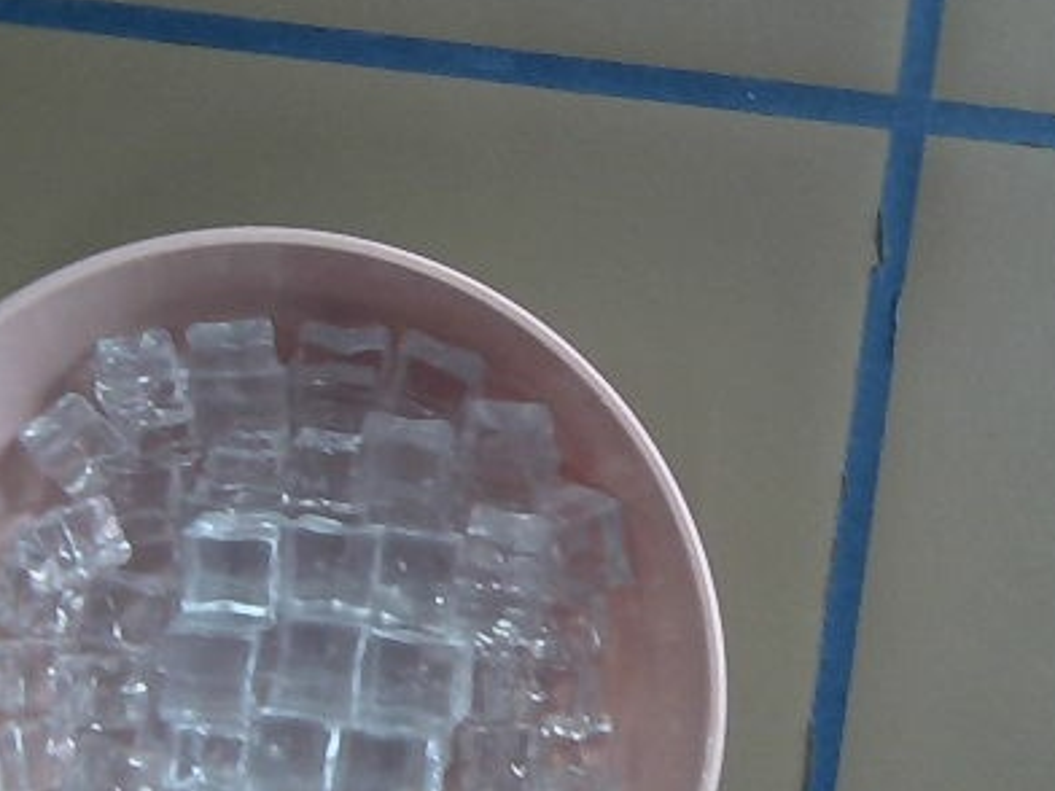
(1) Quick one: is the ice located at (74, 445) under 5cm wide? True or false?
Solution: True
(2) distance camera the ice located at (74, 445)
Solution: 31.1cm
